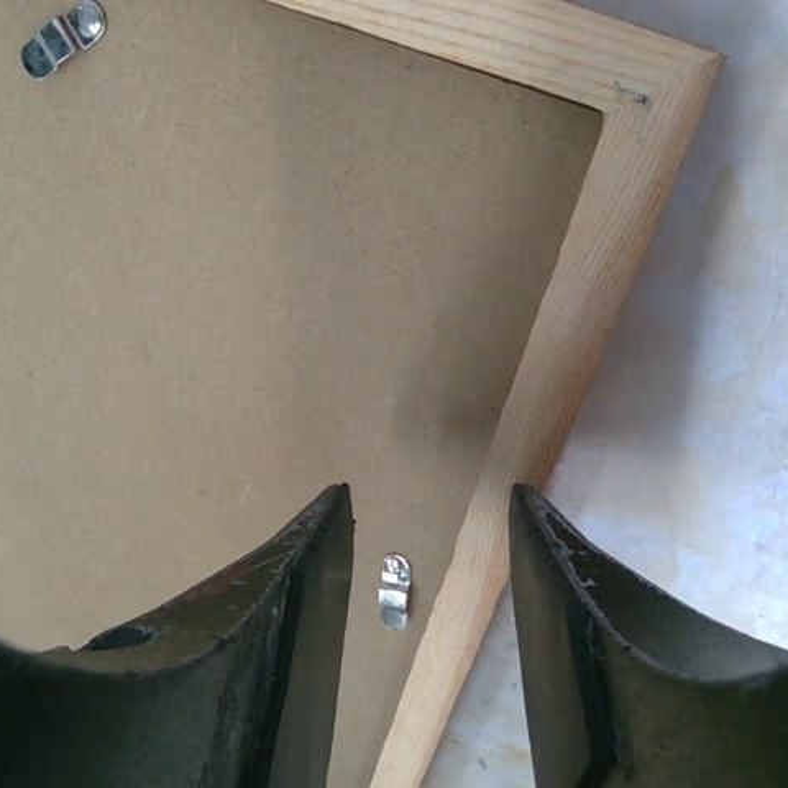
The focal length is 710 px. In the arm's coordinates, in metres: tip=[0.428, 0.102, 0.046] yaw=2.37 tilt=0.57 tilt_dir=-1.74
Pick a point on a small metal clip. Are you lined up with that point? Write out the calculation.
Small metal clip: at (394, 590)
Where the gripper would land: (466, 449)
Offset right in the image ≈ -0.020 m
Offset up in the image ≈ -0.049 m
Image right, in the arm's axes = (cos(yaw), sin(yaw)) = (cos(2.37), sin(2.37)) = (-0.717, 0.697)
Image up, in the arm's axes = (-sin(yaw), cos(yaw)) = (-0.697, -0.717)
Move = offset right × image right + offset up × image up = -0.020 × (-0.717, 0.697) + (-0.049) × (-0.697, -0.717) = (0.048, 0.021) m
New position = tip + move = (0.428, 0.102) + (0.048, 0.021) = (0.476, 0.123) m
Distance to move = √(0.048² + 0.021²) = 0.052 m
Lined up (within 0.02 m)? 0.052 ≥ 0.02, so no
